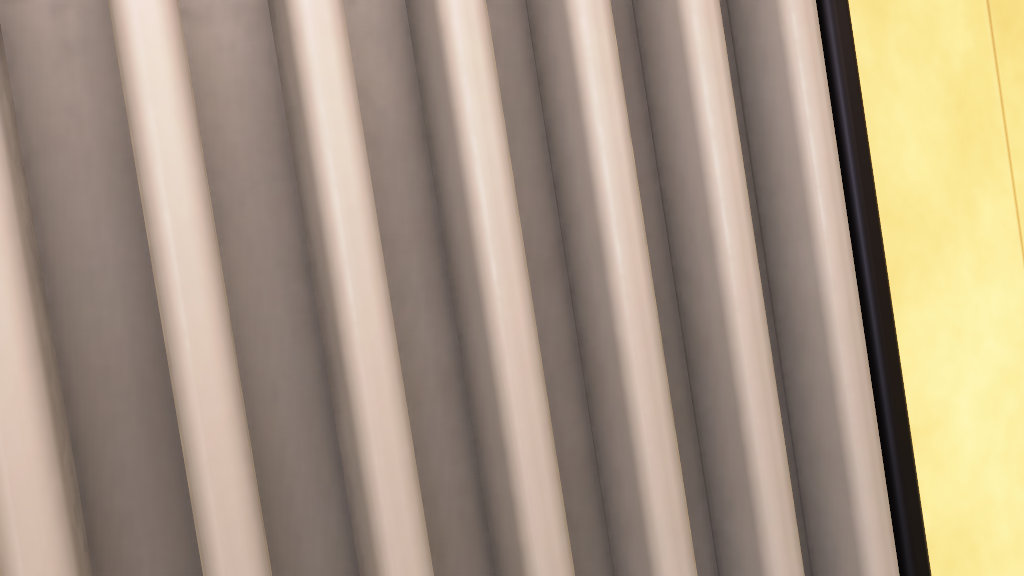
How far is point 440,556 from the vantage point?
1.824 feet

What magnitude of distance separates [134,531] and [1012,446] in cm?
87.9

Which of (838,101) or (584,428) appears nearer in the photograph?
(584,428)

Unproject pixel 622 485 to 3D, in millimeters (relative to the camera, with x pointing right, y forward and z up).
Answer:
(78, 573, -139)

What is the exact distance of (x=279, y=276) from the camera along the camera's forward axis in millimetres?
521

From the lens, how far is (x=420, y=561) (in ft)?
1.57

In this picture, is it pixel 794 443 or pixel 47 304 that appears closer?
pixel 47 304

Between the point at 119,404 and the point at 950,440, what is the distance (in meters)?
0.80

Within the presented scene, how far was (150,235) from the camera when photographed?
43.7 cm

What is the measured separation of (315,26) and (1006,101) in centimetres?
80.8

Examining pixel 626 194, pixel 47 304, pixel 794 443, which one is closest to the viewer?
pixel 47 304

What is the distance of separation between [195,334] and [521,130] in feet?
0.90

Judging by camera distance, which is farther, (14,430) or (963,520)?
(963,520)

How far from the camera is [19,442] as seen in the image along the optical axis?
400mm

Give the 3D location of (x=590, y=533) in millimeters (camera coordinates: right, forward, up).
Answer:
(58, 602, -181)

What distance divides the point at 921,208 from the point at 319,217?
665mm

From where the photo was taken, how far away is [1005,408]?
0.90m

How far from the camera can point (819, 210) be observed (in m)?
0.62

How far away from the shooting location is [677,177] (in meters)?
0.61

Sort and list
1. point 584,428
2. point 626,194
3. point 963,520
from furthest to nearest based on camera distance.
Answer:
point 963,520, point 584,428, point 626,194

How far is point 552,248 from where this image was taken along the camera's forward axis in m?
0.60

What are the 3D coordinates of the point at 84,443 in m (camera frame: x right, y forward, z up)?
(-0.248, 0.474, -0.090)

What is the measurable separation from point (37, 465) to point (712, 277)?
0.44 m
